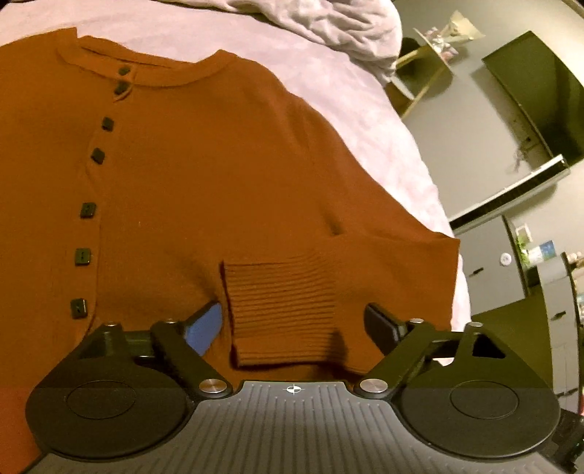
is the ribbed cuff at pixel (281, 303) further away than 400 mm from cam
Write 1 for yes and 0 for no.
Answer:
0
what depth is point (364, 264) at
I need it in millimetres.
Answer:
around 203 mm
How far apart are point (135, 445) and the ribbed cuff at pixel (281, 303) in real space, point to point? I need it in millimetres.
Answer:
around 124 mm
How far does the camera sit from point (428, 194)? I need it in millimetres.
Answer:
around 418 mm
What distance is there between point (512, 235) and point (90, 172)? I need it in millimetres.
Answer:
around 1346 mm
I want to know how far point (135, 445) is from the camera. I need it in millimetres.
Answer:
around 36 mm
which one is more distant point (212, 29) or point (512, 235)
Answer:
point (512, 235)
